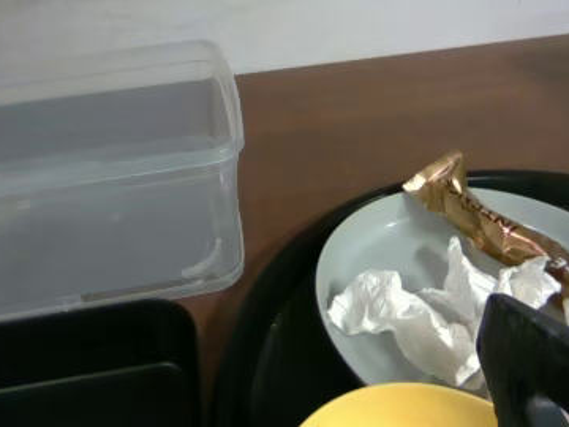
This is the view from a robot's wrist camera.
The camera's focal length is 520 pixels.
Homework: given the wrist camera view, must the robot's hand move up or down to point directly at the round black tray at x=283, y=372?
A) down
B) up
A) down

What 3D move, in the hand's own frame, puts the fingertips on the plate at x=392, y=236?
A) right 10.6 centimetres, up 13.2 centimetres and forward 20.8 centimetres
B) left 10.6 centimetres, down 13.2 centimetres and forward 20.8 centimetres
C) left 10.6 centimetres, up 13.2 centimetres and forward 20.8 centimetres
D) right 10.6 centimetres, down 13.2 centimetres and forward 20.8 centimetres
D) right 10.6 centimetres, down 13.2 centimetres and forward 20.8 centimetres

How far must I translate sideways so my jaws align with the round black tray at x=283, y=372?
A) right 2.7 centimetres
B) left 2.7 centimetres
A) right 2.7 centimetres

